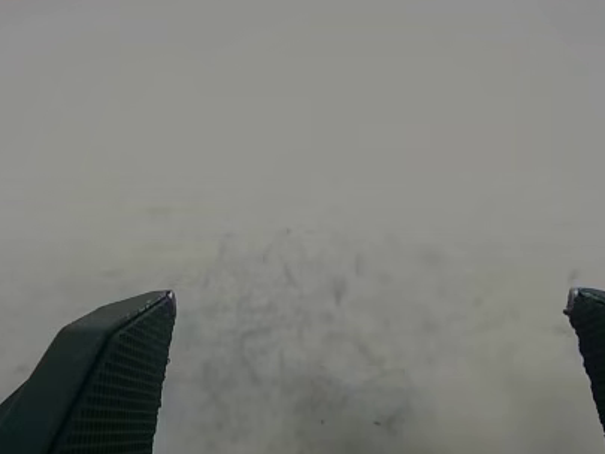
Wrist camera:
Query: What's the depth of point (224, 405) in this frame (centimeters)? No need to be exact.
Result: about 14 cm
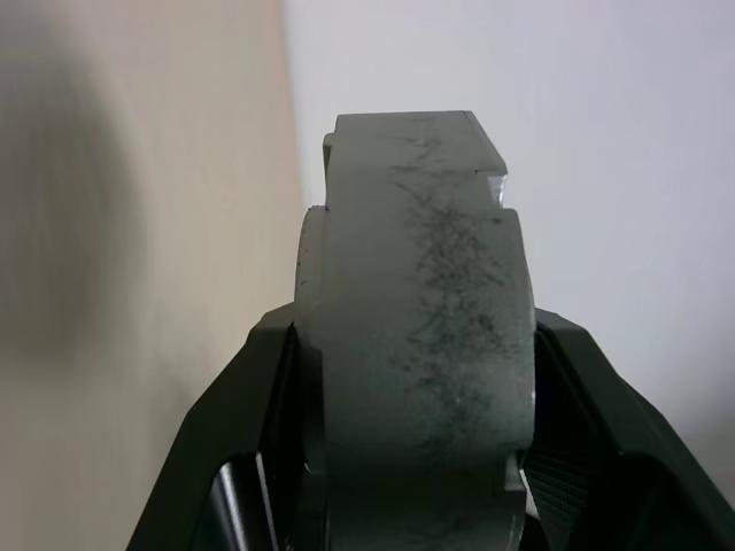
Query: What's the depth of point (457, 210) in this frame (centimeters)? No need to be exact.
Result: about 8 cm
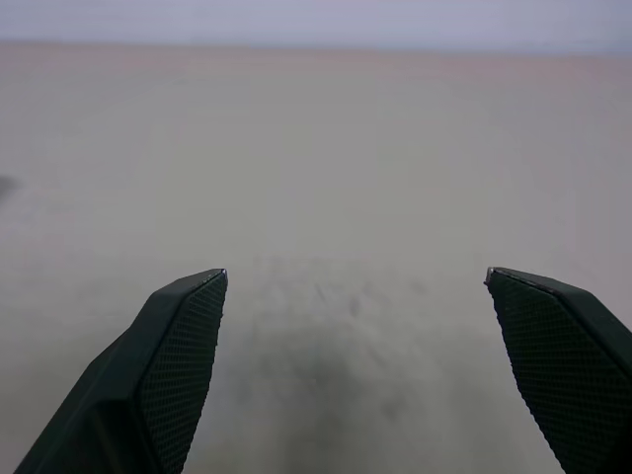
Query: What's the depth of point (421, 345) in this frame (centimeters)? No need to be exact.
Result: about 15 cm
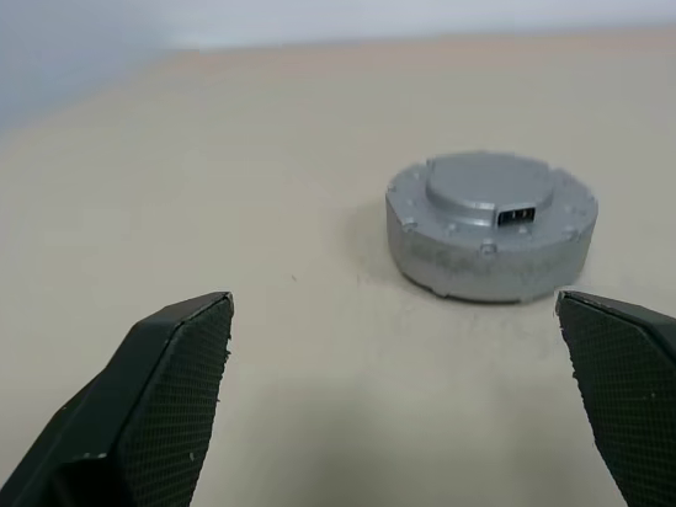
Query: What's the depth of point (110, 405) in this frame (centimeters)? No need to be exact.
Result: about 6 cm
